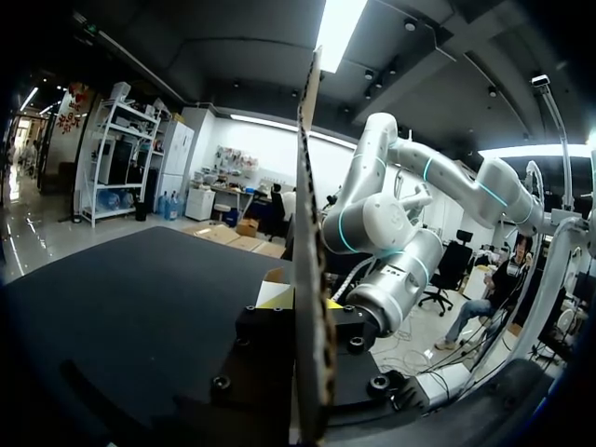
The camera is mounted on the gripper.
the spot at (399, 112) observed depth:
350 cm.
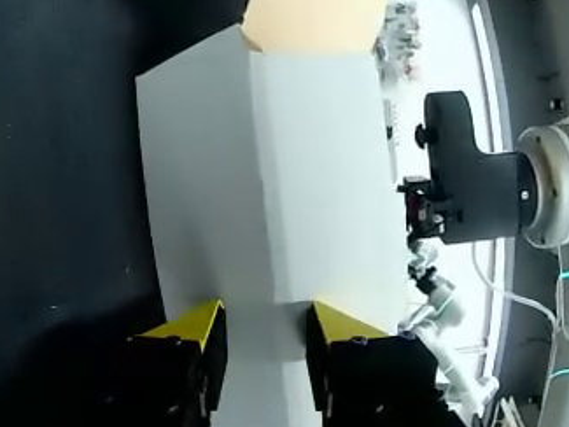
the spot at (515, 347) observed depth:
426 cm.
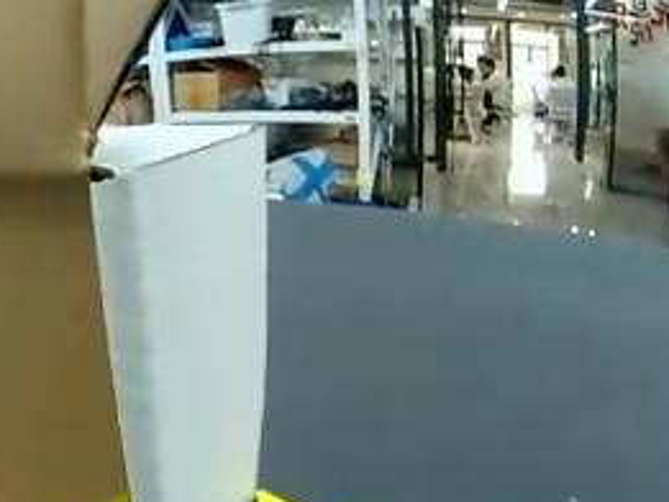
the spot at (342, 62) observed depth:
274 cm.
